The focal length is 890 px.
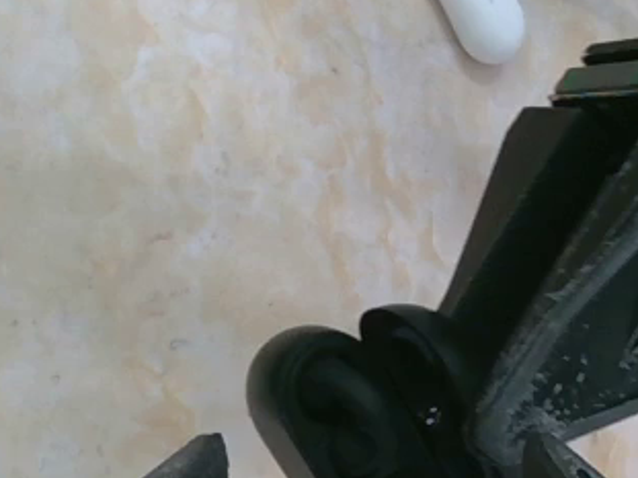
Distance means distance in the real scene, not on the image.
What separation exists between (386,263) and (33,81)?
0.164 metres

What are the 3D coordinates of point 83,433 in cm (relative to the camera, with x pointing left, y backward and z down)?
(7.9, -30.2, 6.6)

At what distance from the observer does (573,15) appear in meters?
0.512

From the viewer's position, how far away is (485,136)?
0.449 metres

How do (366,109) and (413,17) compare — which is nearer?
(366,109)

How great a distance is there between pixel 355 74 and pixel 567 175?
0.715ft

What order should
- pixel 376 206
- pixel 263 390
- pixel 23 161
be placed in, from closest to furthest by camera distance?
pixel 263 390
pixel 23 161
pixel 376 206

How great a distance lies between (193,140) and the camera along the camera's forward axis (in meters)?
0.346

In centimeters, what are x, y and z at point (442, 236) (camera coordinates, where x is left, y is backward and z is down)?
(-5.9, -42.2, 0.0)

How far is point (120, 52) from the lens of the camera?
1.090 ft

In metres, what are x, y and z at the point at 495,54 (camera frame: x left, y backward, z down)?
(-0.087, -0.441, -0.090)

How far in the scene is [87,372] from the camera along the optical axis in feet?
1.006

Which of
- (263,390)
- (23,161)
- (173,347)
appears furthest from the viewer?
(173,347)

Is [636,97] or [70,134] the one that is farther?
[70,134]

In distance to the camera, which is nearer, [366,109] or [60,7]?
[60,7]

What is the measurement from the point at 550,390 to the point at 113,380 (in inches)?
7.38

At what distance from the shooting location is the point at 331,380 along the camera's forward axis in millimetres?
169

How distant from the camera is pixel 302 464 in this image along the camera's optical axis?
0.558 feet

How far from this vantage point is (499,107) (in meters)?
0.460

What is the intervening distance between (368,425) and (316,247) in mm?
206

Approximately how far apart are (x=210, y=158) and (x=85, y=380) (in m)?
0.097

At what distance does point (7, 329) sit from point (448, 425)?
175 mm

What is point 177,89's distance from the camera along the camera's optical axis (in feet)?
1.129
